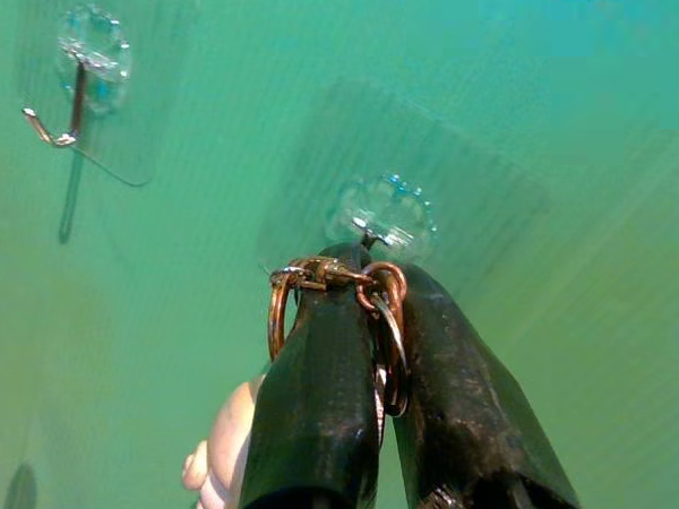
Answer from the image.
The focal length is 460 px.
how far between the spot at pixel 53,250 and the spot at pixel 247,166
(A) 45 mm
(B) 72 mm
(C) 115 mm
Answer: C
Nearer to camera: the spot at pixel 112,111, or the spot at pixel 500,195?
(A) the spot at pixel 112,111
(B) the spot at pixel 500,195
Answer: B
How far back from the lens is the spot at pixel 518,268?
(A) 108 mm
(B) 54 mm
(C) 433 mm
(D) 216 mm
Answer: A
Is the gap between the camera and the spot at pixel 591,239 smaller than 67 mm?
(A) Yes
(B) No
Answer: B
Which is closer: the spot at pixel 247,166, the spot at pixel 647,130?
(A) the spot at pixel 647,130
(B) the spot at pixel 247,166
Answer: A
